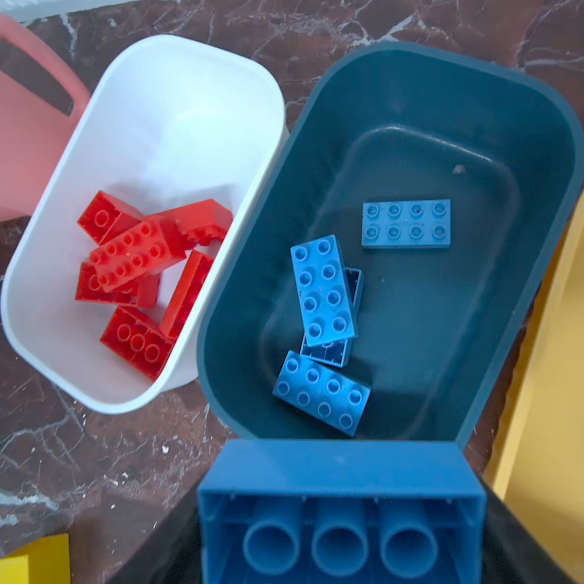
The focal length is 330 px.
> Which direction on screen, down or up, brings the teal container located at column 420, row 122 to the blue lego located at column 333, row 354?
down
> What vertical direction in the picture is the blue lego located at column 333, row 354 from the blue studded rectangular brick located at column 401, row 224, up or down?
down
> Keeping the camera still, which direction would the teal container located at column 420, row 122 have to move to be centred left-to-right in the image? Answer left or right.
left
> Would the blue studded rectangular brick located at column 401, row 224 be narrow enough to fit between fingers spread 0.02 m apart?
no
